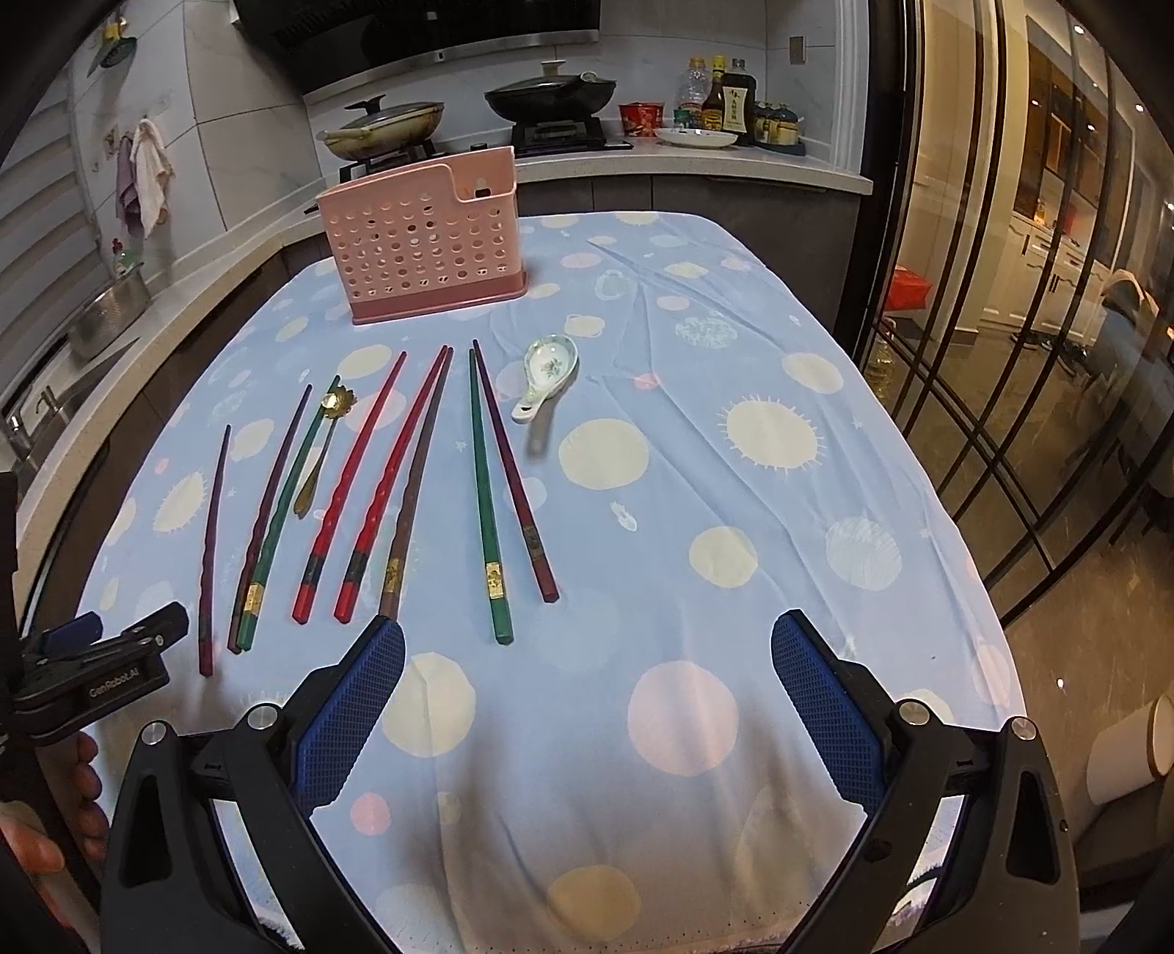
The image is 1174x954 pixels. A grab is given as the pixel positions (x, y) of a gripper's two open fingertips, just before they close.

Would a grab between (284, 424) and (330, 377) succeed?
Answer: No

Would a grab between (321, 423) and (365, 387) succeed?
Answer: Yes

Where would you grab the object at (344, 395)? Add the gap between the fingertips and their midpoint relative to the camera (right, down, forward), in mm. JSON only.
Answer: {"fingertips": [[318, 420], [356, 385]], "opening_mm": 43, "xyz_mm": [-194, -70, 307]}

